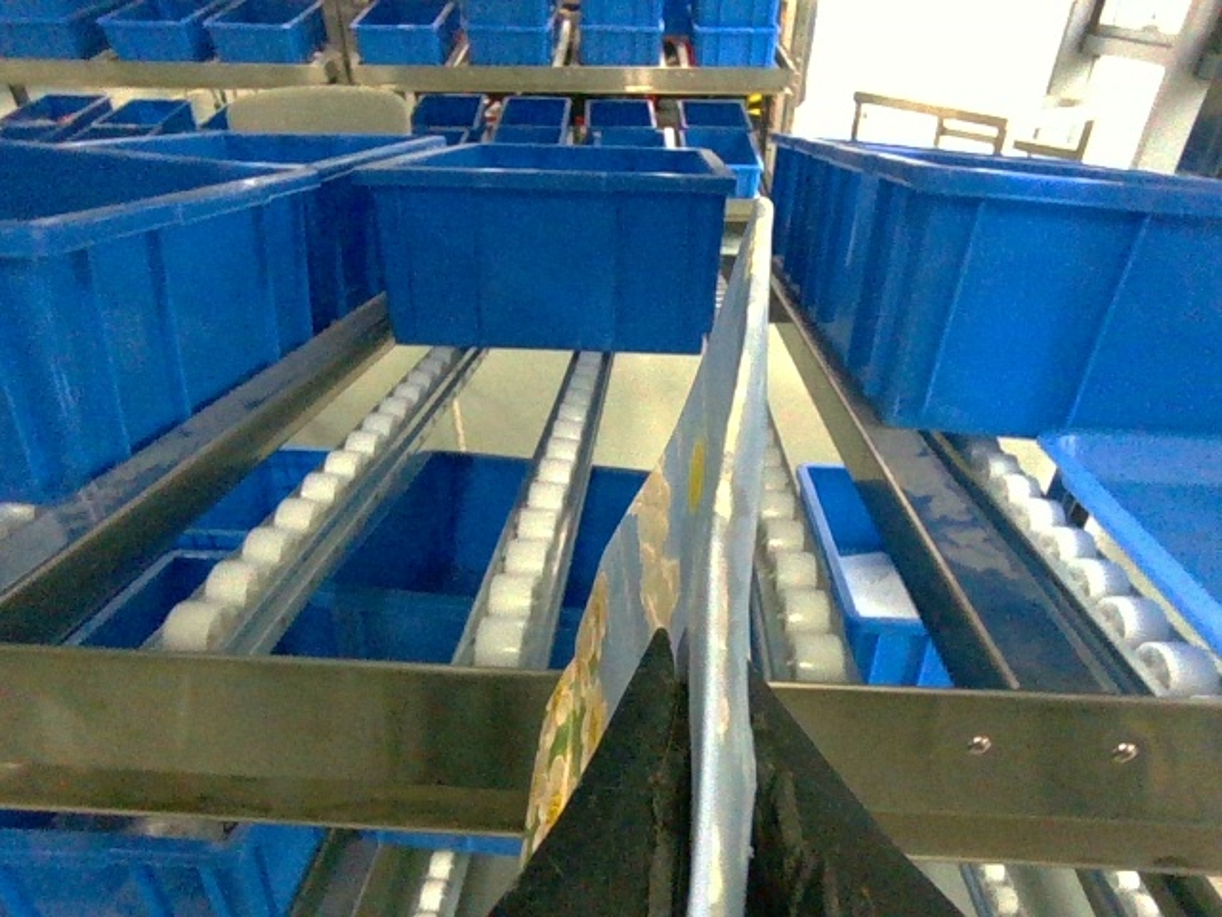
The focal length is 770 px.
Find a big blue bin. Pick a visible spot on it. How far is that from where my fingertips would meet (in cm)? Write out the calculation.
Where the fingertips would meet: at (699, 652), depth ≈ 10.1 cm
Big blue bin: at (617, 224), depth ≈ 69.3 cm
Ahead = object depth − fingertip depth = 69.3 − 10.1 = 59.2 cm
Right of the fingertips ≈ -2.1 cm
Down from the fingertips ≈ -25.3 cm
Distance = √(ahead² + right² + down²) = √(59.2² + (-2.1)² + (-25.3)²) = 64.4 cm
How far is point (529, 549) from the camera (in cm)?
44.1
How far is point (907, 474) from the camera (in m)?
0.48
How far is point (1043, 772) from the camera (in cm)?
30.9
